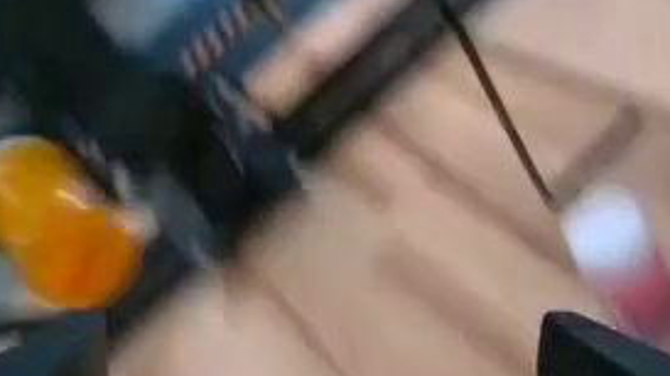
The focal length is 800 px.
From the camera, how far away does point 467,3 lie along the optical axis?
70.5 cm

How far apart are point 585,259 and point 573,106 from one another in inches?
8.04

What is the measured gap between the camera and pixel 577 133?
55.9 cm

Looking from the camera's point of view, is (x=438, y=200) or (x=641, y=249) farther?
(x=438, y=200)

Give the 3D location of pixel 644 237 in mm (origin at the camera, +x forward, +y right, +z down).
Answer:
(393, 145, 23)

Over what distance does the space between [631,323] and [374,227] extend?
21.4 cm

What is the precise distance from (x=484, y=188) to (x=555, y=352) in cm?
47.0

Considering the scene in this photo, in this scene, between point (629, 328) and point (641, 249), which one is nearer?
point (641, 249)

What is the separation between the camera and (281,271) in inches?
24.46

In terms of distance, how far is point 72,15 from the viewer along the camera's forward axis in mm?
549

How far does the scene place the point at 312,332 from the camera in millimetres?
563

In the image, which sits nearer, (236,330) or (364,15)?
(236,330)

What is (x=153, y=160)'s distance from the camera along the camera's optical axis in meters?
0.62

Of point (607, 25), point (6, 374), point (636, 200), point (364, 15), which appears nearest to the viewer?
point (6, 374)

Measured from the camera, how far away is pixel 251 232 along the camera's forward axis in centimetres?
66.9

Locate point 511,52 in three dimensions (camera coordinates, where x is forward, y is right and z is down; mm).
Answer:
(412, 87, -67)

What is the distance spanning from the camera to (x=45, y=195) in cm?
27.4

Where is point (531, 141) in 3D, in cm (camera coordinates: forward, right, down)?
(57.6, 13.5, -3.2)

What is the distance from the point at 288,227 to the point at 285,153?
0.06 m

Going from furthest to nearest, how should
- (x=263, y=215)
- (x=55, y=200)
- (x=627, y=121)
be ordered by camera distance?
(x=263, y=215)
(x=627, y=121)
(x=55, y=200)

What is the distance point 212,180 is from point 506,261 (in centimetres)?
25.5

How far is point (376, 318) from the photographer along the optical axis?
1.778 ft

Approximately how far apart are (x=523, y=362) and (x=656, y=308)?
82 mm
